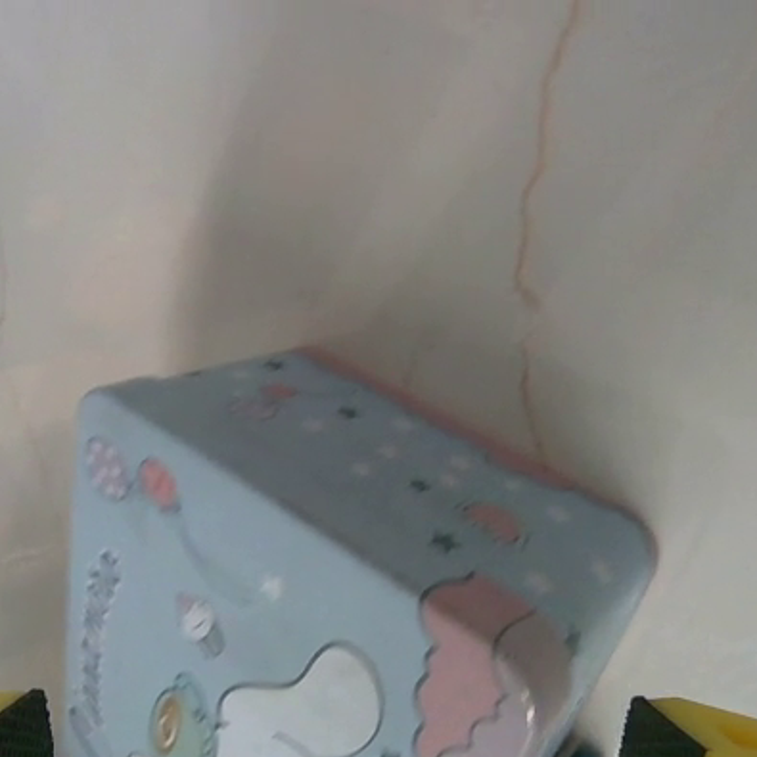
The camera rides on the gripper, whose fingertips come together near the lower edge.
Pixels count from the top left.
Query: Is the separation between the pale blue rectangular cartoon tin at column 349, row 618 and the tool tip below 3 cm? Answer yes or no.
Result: no
